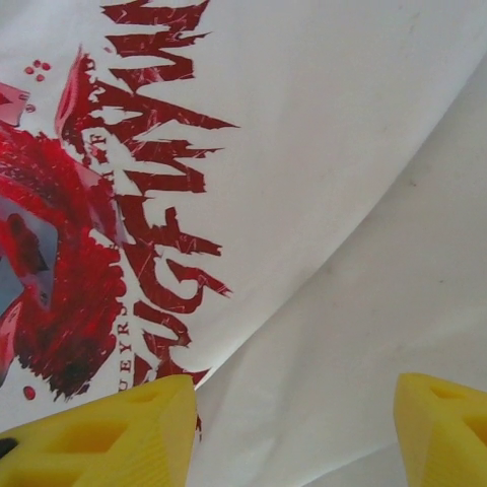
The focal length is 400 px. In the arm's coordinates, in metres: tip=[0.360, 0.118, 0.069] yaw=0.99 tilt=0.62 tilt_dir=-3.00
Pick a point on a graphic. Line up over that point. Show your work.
Graphic: pixel (52, 230)
Spot straight below the gripper: (361, 339)
Offset right in the image ≈ -0.171 m
Offset up in the image ≈ 0.044 m
Image right, in the arm's axes = (cos(yaw), sin(yaw)) = (cos(0.99), sin(0.99)) = (0.549, 0.836)
Image up, in the arm's axes = (-sin(yaw), cos(yaw)) = (-0.836, 0.549)
Move = offset right · image right + offset up · image up = -0.171 · (0.549, 0.836) + 0.044 · (-0.836, 0.549) = (-0.131, -0.119) m
Goal = tip + move = (0.360, 0.118) + (-0.131, -0.119) = (0.229, -0.001) m
Length of the move = √((-0.131)² + (-0.119)²) = 0.177 m
Lined up before moving (within 0.02 m)? 0.177 ≥ 0.02, so no
